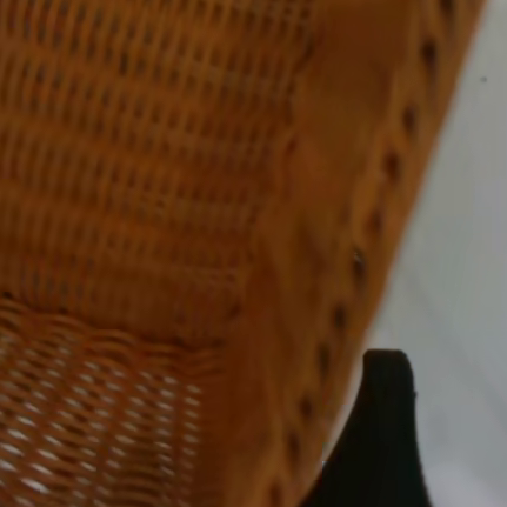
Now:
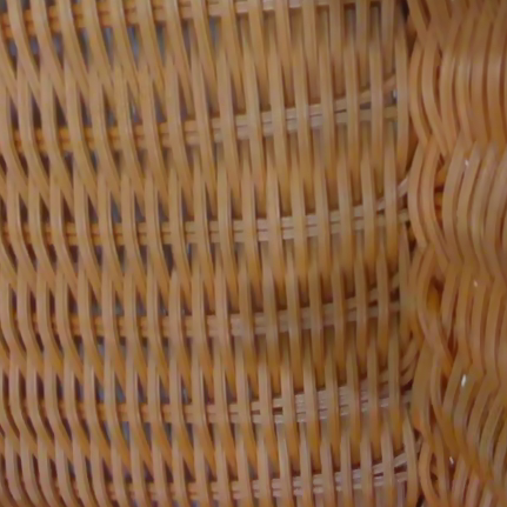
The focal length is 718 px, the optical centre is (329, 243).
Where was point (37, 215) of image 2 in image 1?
out of view
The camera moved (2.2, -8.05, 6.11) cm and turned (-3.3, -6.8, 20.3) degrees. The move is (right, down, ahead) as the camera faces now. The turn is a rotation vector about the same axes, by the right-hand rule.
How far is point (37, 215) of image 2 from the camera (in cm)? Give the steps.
In image 1: out of view, so can't triangulate
Estimated depth ≈ 18.1 cm
